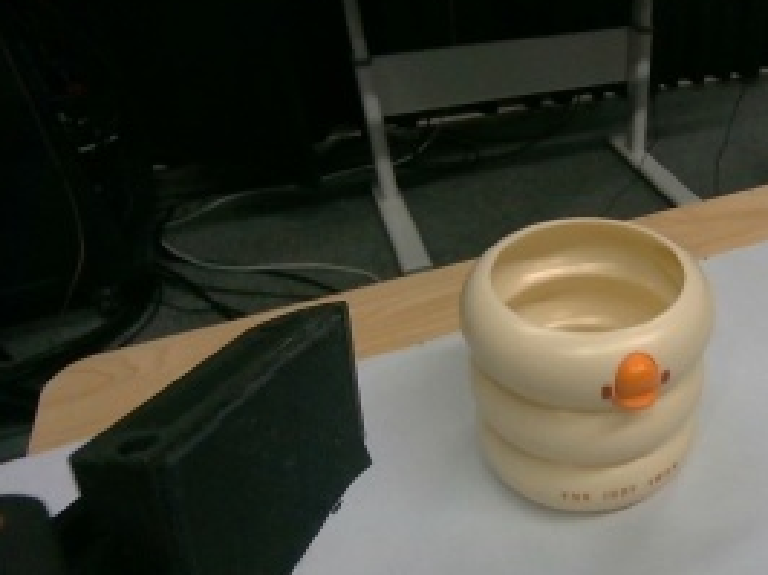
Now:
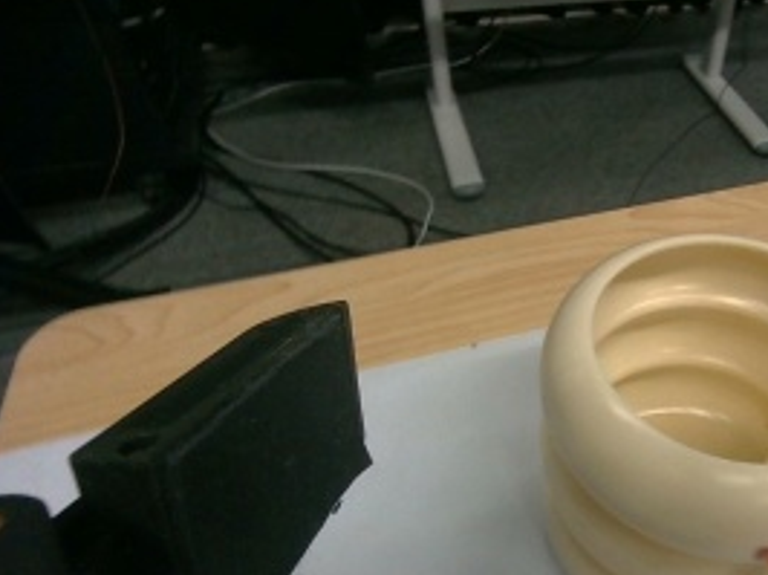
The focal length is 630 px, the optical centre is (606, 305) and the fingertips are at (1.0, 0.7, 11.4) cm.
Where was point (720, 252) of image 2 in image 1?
[580, 232]
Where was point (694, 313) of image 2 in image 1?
[571, 284]
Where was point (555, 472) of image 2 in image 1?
[479, 381]
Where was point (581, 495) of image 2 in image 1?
[494, 386]
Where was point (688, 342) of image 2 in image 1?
[572, 308]
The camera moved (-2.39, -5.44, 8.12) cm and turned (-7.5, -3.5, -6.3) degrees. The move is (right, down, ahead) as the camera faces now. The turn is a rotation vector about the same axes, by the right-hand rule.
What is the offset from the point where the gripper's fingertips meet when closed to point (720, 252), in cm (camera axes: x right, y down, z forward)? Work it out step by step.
In image 1: (580, 232)
Lens distortion: small
With the camera's turn undone = (580, 232) rotated by (7.5, 3.5, 6.3) degrees = (631, 146)
Disparity in y = 146 − 252 = -106 px
Pixels from centre = 146 − 305 = -159 px
Depth = (focal length × move down − pixels from centre × move ahead) ÷ disparity = (630 × (-5.44) − (-159) × 8.12) ÷ (-106) = (-3427.2 − (-1291.08)) ÷ (-106) = -2136.12 ÷ (-106) = 20.2 cm
Right of the camera = (x − centre x) × depth ÷ focal length = (720 − 606) × 20.2 ÷ 630 = 3.7 cm
Down from the camera = (y − centre y) × depth ÷ focal length = (252 − 305) × 20.2 ÷ 630 = -1.7 cm
Offset = (right, down, depth) − fingertips = (3.7, -1.7, 20.2) − (1.0, 0.7, 11.4) = (2.7, -2.4, 8.8) cm
Is that point where the fingertips would close? no
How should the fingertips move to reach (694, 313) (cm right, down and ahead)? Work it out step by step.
In image 1: (571, 284)
Lens distortion: small
With the camera's turn undone = (571, 284) rotated by (7.5, 3.5, 6.3) degrees = (616, 199)
Disparity in y = 199 − 313 = -114 px
Pixels from centre = 199 − 305 = -106 px
Depth = (focal length × move down − pixels from centre × move ahead) ÷ disparity = (630 × (-5.44) − (-106) × 8.12) ÷ (-114) = (-3427.2 − (-860.72)) ÷ (-114) = -2566.48 ÷ (-114) = 22.5 cm
Right of the camera = (x − centre x) × depth ÷ focal length = (694 − 606) × 22.5 ÷ 630 = 3.1 cm
Down from the camera = (y − centre y) × depth ÷ focal length = (313 − 305) × 22.5 ÷ 630 = 0.3 cm
Offset = (right, down, depth) − fingertips = (3.1, 0.3, 22.5) − (1.0, 0.7, 11.4) = (2.1, -0.4, 11.1) cm
Is that point where the fingertips would close? no
